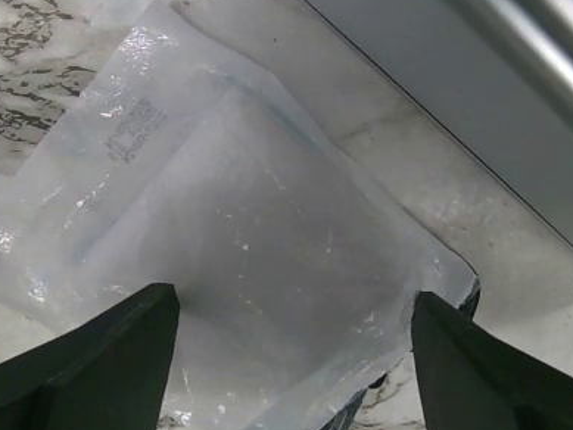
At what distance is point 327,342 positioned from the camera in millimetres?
171

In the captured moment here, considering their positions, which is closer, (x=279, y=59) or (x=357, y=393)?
(x=279, y=59)

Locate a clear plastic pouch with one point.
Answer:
[206,214]

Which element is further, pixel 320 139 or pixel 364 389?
pixel 364 389

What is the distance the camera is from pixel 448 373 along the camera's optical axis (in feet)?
0.343

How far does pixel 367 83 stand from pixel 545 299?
8.6 centimetres

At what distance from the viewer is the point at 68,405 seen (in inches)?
3.44

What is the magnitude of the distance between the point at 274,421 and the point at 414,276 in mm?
64

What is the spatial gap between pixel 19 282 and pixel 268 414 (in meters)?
0.083

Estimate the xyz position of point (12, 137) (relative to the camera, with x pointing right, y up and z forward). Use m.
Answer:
(-0.071, 0.020, 0.152)

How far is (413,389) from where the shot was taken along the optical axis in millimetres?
180

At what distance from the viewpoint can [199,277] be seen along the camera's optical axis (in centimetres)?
16.5

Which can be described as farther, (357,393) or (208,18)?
(357,393)

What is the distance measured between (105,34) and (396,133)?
0.078 m

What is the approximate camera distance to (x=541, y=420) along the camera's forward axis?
2.56 inches

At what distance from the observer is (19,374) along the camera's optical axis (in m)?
0.089

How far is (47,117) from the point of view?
15.1cm

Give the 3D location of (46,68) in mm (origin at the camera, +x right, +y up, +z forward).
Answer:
(-60, 37, 148)
